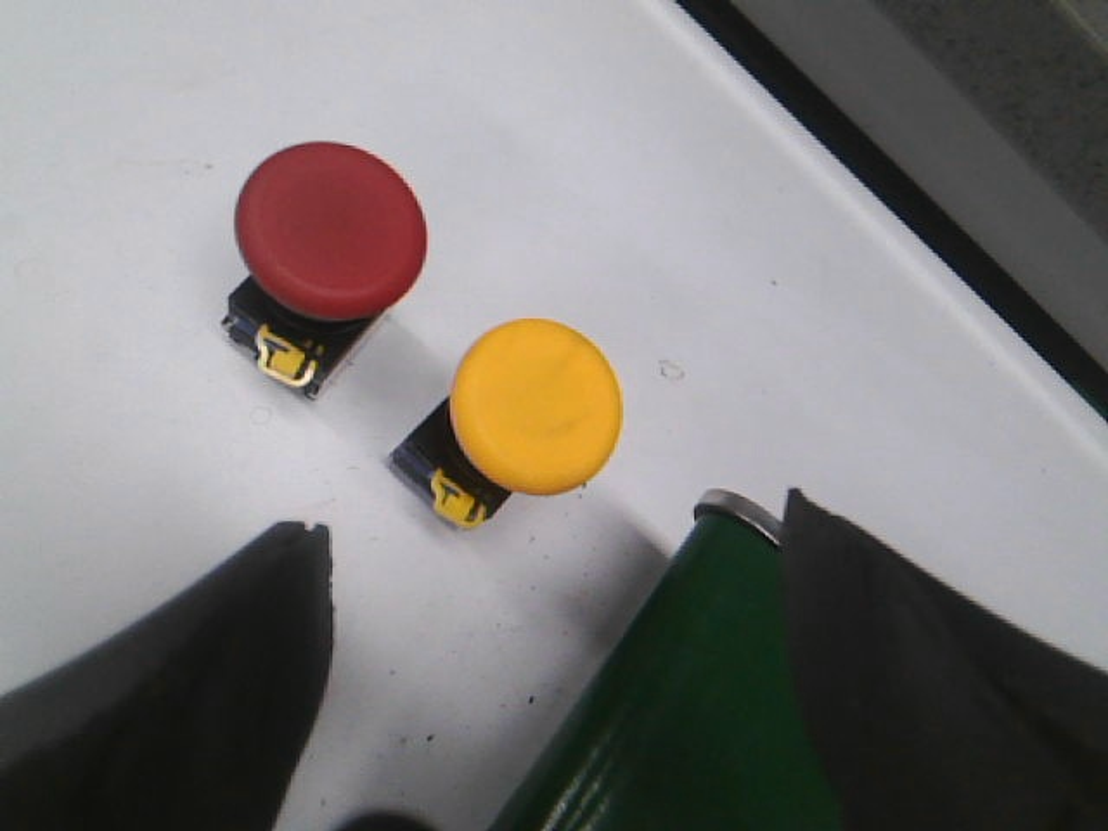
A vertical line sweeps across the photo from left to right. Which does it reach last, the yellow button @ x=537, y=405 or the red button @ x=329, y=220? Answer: the yellow button
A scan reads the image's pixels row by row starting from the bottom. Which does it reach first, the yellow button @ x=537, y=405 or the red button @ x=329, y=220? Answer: the yellow button
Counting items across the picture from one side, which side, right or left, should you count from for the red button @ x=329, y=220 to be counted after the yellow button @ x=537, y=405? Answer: right
